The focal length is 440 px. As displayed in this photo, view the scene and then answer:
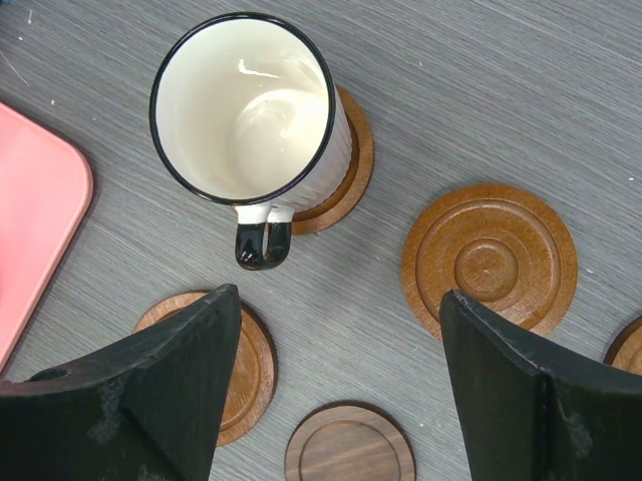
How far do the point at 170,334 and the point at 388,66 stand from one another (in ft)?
0.82

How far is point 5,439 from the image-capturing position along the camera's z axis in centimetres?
5.3

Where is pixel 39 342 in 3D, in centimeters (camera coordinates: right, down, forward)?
(-21.2, 7.7, 33.9)

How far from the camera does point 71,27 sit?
0.34m

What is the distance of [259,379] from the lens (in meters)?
0.30

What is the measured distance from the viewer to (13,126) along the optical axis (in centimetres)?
34.0

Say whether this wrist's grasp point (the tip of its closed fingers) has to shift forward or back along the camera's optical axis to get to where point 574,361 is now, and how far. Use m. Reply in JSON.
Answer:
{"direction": "back", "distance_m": 0.068}

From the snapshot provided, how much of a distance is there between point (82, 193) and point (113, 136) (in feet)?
0.16

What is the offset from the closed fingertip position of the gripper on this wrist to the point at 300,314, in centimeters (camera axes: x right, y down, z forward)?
(-2.0, 3.1, 15.3)

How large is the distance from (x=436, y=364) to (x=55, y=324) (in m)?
0.28

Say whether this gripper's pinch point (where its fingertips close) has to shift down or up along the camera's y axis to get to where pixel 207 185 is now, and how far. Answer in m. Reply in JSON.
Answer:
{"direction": "up", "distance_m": 0.047}

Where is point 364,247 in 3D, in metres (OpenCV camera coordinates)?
(0.030, 0.004, 0.294)

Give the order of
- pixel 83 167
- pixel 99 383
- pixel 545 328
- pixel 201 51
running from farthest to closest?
1. pixel 83 167
2. pixel 545 328
3. pixel 201 51
4. pixel 99 383

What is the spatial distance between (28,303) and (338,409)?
0.796 ft

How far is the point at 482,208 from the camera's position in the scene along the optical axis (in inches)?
10.66

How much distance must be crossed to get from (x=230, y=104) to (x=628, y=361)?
11.48 inches

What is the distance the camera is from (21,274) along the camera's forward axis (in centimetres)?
33.9

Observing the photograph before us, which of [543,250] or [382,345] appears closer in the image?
[543,250]

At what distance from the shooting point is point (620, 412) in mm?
50

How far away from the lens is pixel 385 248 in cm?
29.1

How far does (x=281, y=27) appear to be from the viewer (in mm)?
198

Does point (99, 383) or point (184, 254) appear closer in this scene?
point (99, 383)

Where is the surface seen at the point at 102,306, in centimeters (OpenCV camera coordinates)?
(-16.1, 4.9, 32.9)

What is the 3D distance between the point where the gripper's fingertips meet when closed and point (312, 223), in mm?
145

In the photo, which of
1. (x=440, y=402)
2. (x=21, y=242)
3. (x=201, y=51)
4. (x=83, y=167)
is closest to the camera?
(x=201, y=51)

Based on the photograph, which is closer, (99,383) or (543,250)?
(99,383)
